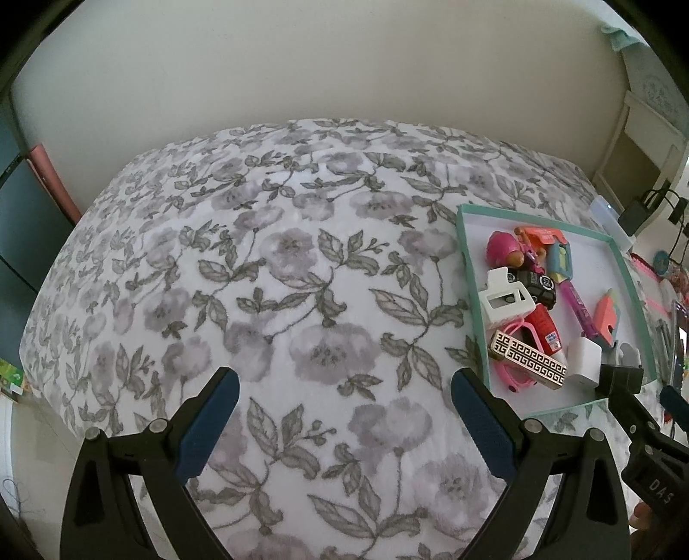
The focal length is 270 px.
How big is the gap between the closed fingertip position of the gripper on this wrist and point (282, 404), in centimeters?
10.8

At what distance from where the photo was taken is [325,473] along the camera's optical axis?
175 millimetres

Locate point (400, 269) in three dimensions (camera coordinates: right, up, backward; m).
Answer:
(0.059, 0.028, -0.270)

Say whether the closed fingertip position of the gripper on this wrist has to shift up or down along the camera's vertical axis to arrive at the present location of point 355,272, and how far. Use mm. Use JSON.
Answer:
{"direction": "up", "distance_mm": 59}

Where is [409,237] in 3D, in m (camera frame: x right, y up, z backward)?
(0.075, 0.067, -0.290)

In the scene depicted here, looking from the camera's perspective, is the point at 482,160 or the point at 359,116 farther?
the point at 359,116

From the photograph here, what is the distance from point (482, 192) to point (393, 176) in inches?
5.32

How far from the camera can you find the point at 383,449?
183 millimetres

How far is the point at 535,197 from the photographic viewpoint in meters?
0.32

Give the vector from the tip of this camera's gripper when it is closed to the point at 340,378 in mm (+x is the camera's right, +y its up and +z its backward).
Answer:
(-2, -35, -86)

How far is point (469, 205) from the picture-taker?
0.27 meters

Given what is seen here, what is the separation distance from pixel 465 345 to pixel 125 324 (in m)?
0.40

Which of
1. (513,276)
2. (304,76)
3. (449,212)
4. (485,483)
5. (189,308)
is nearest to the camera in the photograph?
(485,483)

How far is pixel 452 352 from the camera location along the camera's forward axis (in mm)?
221

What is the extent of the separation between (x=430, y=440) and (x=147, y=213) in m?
0.55

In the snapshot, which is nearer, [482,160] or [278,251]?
[278,251]

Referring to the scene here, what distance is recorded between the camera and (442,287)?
0.26 meters

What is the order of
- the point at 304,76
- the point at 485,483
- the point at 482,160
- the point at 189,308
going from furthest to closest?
1. the point at 304,76
2. the point at 482,160
3. the point at 189,308
4. the point at 485,483

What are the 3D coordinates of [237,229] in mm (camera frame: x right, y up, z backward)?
(-138, 86, -318)

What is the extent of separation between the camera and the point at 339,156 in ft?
1.20

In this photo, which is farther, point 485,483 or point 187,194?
point 187,194

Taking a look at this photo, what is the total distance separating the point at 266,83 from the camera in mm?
431

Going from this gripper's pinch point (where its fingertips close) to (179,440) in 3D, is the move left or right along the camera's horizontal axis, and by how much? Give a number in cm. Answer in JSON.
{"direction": "left", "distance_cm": 4.8}

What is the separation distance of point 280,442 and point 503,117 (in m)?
0.68

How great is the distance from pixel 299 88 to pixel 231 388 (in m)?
0.60

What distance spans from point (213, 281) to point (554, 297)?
0.37m

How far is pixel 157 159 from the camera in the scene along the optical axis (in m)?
0.50
